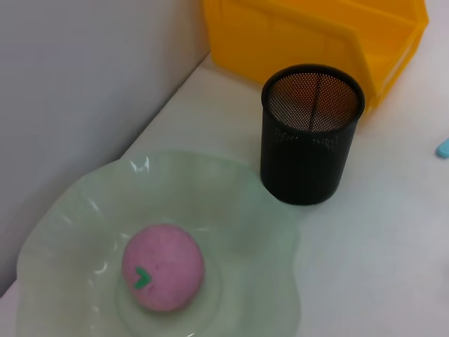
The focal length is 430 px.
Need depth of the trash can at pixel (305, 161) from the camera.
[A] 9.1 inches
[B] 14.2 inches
B
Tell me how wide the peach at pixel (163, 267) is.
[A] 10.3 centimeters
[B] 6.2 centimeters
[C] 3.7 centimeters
B
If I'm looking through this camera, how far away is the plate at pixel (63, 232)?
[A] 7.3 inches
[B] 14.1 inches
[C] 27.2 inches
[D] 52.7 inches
B
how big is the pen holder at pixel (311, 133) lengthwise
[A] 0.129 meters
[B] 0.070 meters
A
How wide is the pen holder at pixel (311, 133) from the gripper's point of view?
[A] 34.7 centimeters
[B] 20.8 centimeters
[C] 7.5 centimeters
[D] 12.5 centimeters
C
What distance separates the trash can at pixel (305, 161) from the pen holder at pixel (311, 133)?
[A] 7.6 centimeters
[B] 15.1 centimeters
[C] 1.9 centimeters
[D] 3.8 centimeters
D
